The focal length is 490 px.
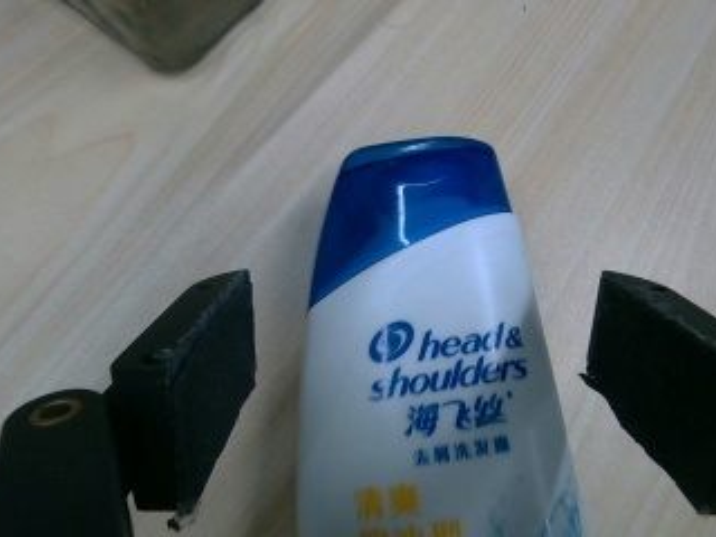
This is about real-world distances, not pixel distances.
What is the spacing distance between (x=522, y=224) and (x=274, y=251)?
0.074 meters

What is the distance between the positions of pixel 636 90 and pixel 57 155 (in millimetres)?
185

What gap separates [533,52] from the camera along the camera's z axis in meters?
0.163

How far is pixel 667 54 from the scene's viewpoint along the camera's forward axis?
166mm

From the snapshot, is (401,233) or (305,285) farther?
(305,285)

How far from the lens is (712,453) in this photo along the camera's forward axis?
0.213 ft

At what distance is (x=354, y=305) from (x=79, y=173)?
0.094 metres

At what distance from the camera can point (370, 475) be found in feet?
0.305

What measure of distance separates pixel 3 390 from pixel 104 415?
84 millimetres

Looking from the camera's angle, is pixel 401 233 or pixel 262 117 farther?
pixel 262 117

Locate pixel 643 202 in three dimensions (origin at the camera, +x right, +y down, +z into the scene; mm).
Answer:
(91, -21, 150)

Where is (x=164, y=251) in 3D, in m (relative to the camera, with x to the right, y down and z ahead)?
(-0.053, -0.005, 0.136)

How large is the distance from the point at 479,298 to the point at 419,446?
0.105ft

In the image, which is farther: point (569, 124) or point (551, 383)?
point (569, 124)

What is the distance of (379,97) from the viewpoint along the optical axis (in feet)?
0.505

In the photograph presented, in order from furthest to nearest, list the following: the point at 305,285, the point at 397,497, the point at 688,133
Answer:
the point at 688,133
the point at 305,285
the point at 397,497

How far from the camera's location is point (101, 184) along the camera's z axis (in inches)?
5.52

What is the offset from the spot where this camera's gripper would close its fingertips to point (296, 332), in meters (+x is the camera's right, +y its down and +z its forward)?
(-0.031, 0.010, 0.020)

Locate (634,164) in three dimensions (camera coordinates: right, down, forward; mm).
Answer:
(90, -34, 154)

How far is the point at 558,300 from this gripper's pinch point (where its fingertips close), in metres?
0.052

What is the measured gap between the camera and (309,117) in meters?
0.150

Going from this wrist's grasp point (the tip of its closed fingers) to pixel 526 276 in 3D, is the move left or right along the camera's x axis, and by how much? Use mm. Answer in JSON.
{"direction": "right", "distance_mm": 23}

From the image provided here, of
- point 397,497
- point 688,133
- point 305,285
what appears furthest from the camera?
point 688,133

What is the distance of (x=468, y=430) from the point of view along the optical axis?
93 millimetres

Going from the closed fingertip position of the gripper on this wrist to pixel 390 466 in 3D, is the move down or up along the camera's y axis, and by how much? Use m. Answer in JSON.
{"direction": "down", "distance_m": 0.030}

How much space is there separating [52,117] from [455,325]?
131mm

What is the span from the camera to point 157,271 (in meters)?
0.135
